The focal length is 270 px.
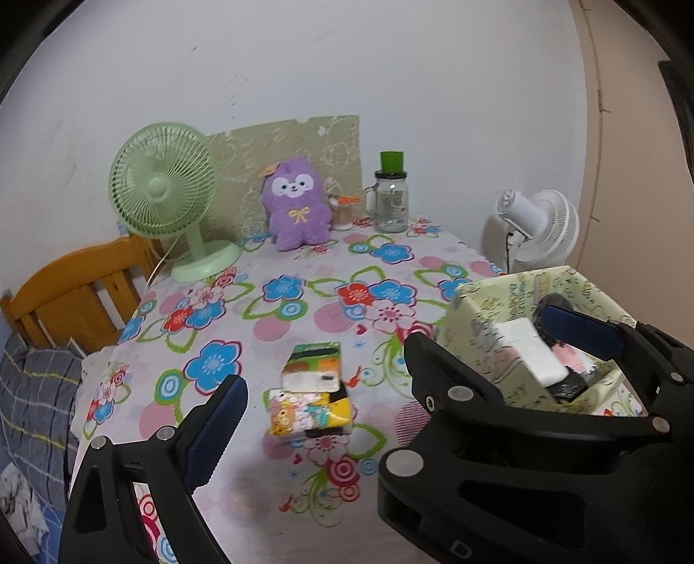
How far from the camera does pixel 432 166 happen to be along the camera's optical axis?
2.302ft

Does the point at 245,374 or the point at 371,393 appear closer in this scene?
the point at 371,393

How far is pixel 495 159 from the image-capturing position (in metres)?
0.729

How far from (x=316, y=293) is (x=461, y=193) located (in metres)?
0.614

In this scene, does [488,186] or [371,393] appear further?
[488,186]

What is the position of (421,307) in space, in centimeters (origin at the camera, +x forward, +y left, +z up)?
(37.0, -10.4, -3.6)

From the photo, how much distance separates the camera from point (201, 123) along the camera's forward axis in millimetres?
495

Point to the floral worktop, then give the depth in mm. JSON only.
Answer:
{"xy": [302, 312], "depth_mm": 380}

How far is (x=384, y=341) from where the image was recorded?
0.321 metres

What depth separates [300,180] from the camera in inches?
22.22

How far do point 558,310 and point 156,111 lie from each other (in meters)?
0.796

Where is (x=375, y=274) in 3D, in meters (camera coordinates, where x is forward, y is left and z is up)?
(0.456, -0.048, 0.013)

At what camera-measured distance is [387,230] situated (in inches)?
24.11

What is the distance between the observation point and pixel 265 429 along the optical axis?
224mm

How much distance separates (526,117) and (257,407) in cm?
110.2

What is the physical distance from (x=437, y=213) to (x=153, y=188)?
2.428ft

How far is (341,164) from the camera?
646mm
